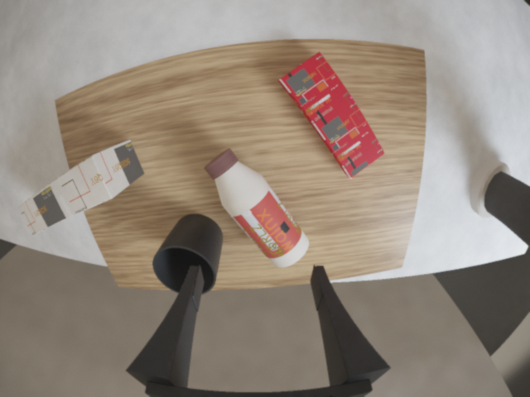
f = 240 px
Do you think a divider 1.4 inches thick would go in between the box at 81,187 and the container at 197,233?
Yes.
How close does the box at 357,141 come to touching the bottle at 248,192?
2.6 inches.
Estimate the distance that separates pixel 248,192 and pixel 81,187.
6.0 inches.
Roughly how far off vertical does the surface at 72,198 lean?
90 degrees.
